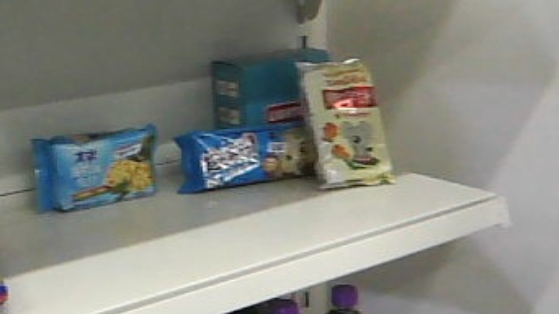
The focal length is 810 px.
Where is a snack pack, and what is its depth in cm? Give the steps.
Pixel: (340, 107)
Edges: (332, 62), (357, 184)
Span in the image = √((357 - 332)² + (184 - 62)²) = 125 px
Physical span ≈ 15.3 cm
Distance = focal length · physical span / span in the image = 810 · 15.3 / 125 = 99.1 cm
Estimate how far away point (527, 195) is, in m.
1.080
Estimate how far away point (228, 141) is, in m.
0.991
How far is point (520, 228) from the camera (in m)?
1.105
